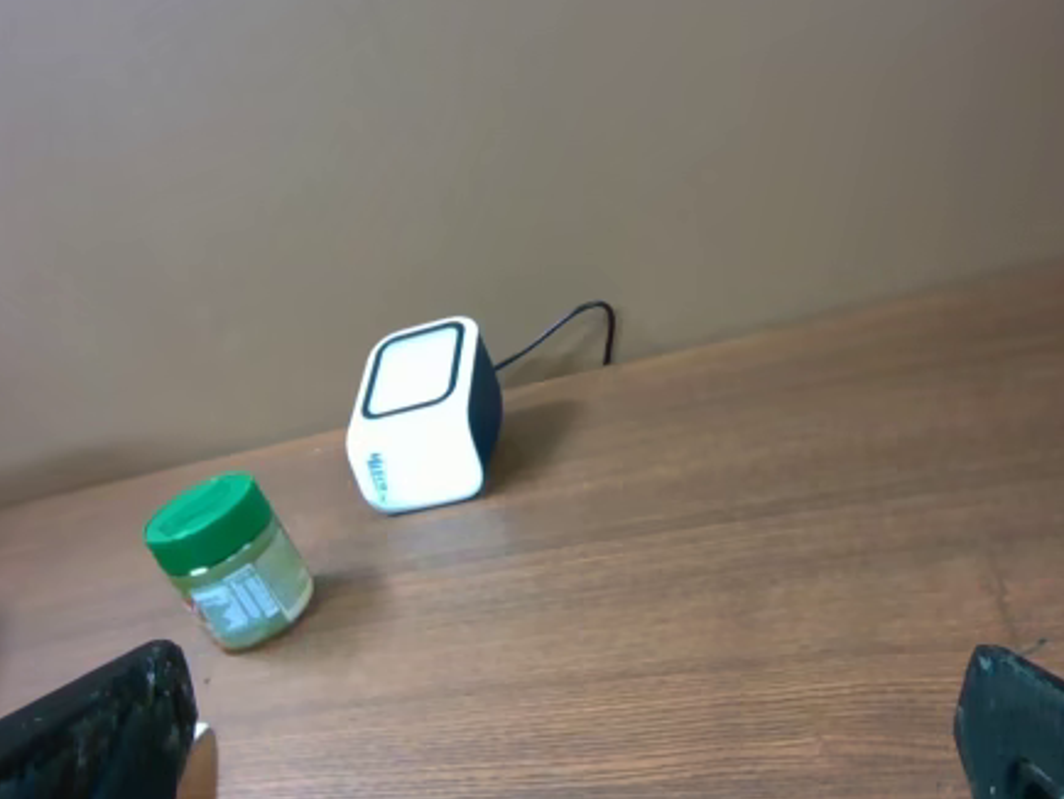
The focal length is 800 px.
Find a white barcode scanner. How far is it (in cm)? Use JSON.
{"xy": [427, 403], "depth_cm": 52.3}
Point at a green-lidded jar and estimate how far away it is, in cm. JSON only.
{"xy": [221, 547], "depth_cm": 42.8}
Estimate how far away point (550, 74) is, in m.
0.56
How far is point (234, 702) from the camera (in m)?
0.42
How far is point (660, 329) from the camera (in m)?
0.64
